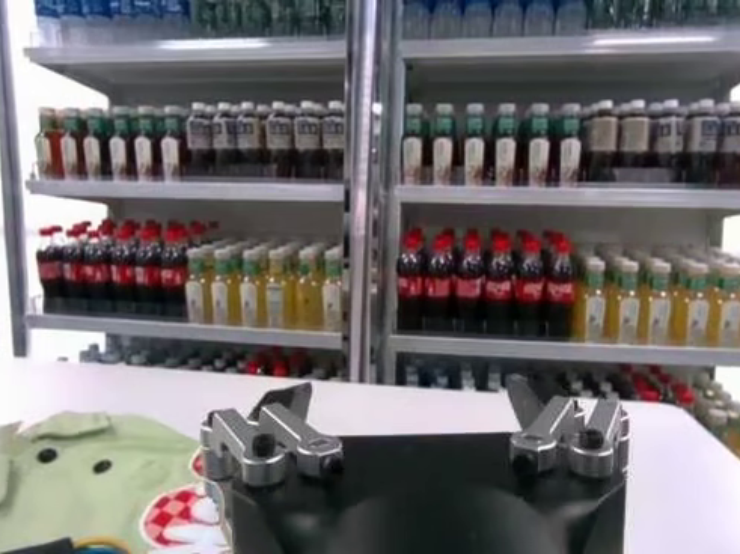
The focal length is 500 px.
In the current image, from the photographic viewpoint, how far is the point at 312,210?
1.536 metres

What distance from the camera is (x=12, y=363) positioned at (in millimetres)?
766

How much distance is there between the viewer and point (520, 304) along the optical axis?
3.804 ft

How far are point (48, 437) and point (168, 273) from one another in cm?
83.1

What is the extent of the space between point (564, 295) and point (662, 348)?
9.54 inches

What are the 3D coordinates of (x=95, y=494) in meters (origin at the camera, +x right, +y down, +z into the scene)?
(-0.229, 0.182, 0.426)

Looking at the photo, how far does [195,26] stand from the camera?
130.7cm

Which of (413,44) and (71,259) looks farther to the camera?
(71,259)

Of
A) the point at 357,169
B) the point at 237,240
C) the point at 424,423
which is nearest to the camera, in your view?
the point at 424,423

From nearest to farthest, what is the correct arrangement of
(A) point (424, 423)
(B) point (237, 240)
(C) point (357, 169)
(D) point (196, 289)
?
(A) point (424, 423), (C) point (357, 169), (D) point (196, 289), (B) point (237, 240)

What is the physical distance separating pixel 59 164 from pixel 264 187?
596mm

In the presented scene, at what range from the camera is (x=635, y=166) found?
1127 mm

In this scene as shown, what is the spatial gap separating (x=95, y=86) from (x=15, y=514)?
5.045ft

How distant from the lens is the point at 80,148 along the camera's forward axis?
4.474 ft

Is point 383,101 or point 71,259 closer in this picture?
point 383,101

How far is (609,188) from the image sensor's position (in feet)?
3.571

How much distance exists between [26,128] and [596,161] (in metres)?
2.171

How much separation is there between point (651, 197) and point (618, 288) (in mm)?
213

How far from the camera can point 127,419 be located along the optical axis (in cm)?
56.8

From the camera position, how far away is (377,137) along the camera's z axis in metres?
1.085

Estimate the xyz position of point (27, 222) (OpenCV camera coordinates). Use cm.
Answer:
(-141.1, -22.6, 213.9)

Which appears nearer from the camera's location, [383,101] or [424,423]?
[424,423]

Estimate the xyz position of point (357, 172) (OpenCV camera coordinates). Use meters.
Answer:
(-0.024, -0.225, 1.081)
